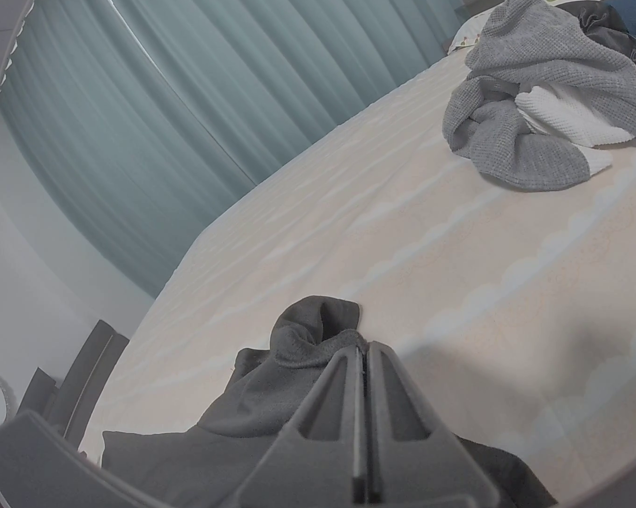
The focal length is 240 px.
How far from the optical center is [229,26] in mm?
898

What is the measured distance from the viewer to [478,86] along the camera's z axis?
183mm

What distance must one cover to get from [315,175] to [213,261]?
348 millimetres

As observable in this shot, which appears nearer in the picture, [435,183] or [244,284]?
[435,183]

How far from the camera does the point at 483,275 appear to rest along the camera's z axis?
132mm

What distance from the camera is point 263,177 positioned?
4.546 feet

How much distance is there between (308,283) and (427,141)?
0.251 meters

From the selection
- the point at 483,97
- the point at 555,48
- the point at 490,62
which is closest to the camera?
the point at 555,48

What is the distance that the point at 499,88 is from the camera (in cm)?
17.4

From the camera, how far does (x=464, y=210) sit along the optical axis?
17.6cm

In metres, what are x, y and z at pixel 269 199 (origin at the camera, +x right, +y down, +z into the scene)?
(-0.146, -0.158, 0.711)

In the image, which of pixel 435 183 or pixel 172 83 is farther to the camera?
pixel 172 83

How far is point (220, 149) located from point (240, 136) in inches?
5.82

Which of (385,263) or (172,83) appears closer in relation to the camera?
(385,263)

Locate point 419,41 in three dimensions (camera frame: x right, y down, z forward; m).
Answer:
(0.504, -1.118, 0.906)

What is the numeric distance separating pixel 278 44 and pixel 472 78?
1212 millimetres

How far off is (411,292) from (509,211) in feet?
0.319

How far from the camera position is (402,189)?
258mm

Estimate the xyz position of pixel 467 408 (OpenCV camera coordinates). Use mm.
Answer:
(69, 78, 94)

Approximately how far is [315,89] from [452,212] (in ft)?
4.019

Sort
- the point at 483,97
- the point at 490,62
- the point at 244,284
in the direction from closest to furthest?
the point at 490,62
the point at 483,97
the point at 244,284

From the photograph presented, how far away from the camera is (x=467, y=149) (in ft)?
0.708

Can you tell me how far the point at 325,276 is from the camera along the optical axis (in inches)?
9.71
